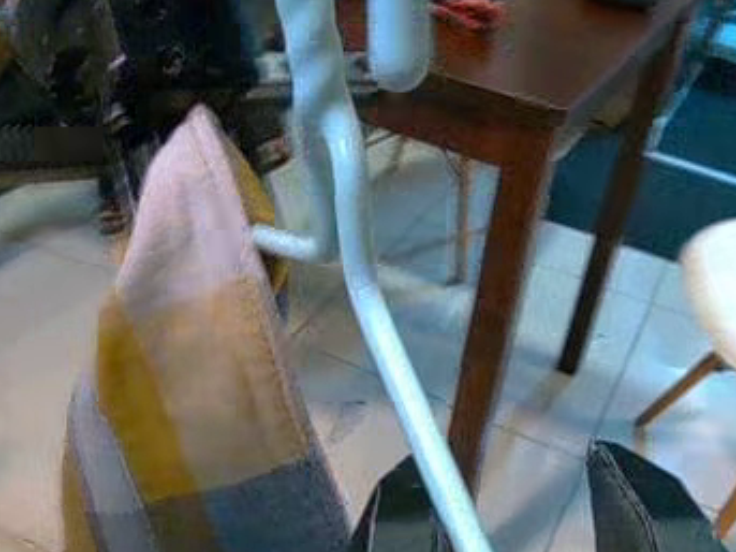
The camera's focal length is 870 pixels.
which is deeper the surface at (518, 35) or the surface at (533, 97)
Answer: The surface at (518, 35).
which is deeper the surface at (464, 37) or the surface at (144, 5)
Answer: The surface at (464, 37).
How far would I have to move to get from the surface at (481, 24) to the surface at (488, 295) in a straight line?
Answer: Approx. 0.271 meters.
